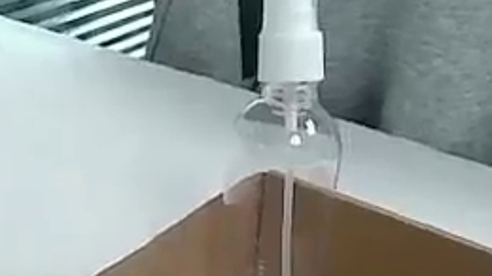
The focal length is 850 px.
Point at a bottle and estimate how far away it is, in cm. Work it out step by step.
Location: (288, 133)
Opposite edges: (237, 135), (339, 130)
Span in pixels = sqrt((339 - 237)**2 + (135 - 130)**2) = 102 px
Physical span ~ 3.8 cm
Depth = focal length * physical span / span in pixels = 850 * 3.8 / 102 = 31.7 cm
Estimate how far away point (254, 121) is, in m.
0.306
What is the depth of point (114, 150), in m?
0.472
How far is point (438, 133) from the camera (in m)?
0.515
